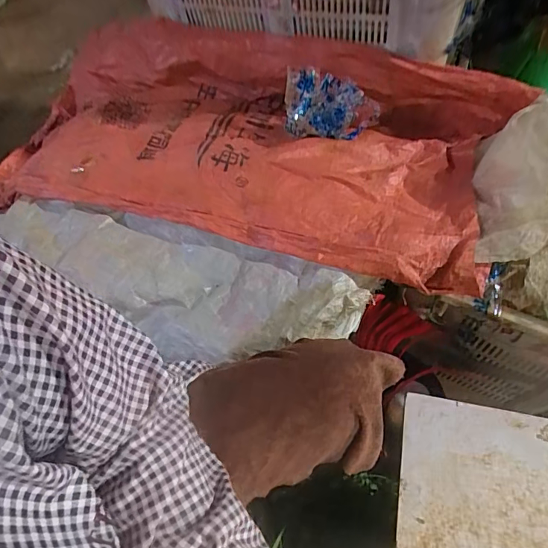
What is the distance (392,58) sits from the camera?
714mm

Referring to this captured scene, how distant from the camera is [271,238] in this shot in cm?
65.4

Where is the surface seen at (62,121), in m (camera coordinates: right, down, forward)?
(-0.453, -0.324, 0.914)

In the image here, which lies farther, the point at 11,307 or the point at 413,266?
the point at 413,266

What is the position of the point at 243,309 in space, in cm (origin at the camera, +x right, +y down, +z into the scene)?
(-4.7, 5.4, 64.1)

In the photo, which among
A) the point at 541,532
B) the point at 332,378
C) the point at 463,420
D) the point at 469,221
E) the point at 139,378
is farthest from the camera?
the point at 469,221

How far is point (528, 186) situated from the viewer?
26.43 inches

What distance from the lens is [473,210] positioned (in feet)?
2.291

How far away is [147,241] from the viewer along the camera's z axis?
68.5 centimetres

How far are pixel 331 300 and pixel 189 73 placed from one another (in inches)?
21.52

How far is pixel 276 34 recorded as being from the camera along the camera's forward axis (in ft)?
2.401

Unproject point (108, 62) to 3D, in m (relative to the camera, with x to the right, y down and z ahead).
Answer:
(-0.333, -0.425, 0.865)

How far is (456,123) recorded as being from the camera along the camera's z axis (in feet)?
2.847

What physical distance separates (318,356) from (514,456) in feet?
1.137

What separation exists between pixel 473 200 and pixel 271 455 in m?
0.541

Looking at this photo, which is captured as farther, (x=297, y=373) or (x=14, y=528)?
(x=297, y=373)

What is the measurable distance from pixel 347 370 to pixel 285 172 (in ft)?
1.192

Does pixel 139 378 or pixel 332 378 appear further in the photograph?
pixel 332 378

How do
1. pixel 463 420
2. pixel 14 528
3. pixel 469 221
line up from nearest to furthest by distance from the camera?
pixel 14 528
pixel 463 420
pixel 469 221

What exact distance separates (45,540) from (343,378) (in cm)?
29.8

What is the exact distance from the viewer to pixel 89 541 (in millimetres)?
267

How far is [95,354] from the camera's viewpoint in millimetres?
308

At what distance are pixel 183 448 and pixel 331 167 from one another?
510 millimetres
